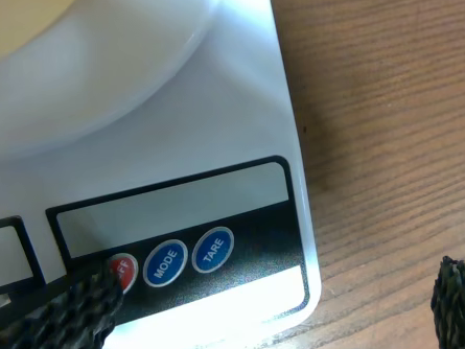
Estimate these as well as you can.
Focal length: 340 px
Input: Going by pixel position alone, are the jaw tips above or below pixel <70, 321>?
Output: Above
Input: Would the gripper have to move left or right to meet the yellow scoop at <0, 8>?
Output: Left
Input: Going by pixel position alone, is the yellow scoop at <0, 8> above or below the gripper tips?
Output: Above
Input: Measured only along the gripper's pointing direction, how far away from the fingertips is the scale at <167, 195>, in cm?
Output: Approximately 1.2 centimeters
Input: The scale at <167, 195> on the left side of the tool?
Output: Yes
